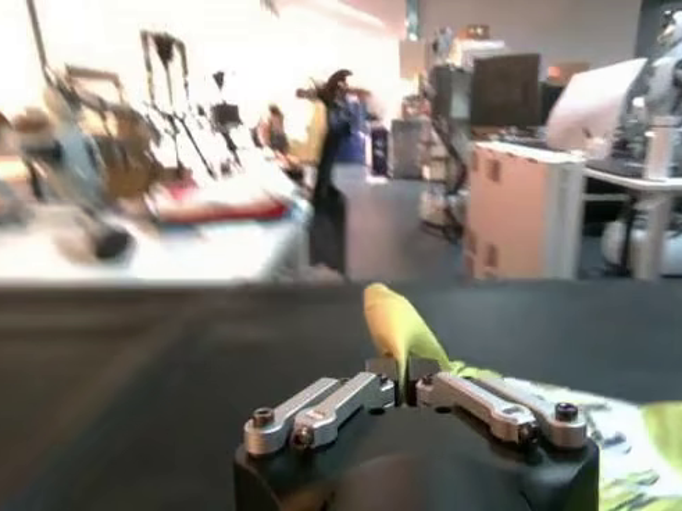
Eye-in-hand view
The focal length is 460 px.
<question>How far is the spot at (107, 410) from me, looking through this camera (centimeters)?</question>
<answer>40.1 centimeters</answer>
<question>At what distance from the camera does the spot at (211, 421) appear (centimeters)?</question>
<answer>38.1 centimeters</answer>
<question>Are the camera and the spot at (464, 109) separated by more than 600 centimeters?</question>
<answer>no</answer>
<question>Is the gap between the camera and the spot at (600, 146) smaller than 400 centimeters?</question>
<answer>yes</answer>
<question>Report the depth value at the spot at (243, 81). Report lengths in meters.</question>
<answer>6.198 meters</answer>
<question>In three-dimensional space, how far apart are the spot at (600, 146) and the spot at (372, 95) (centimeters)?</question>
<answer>515.0 centimeters</answer>
